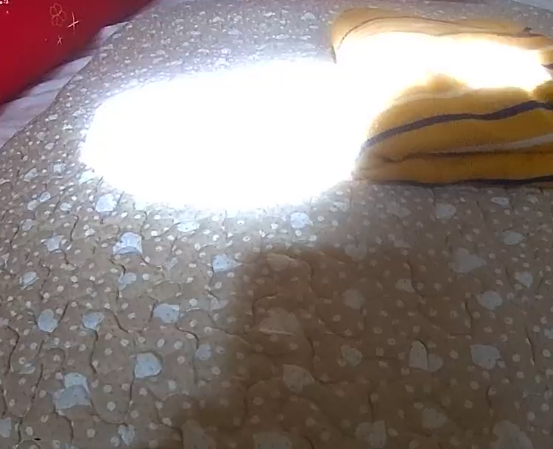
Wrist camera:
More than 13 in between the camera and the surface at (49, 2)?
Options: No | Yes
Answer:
Yes
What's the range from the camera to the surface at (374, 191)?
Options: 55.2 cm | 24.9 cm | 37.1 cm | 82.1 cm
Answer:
24.9 cm
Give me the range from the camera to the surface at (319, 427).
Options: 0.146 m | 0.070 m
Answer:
0.146 m
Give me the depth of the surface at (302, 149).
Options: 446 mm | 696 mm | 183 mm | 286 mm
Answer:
286 mm
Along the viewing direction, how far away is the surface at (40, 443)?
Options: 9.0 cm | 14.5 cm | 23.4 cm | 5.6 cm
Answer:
14.5 cm
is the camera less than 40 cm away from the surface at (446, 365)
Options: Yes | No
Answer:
Yes
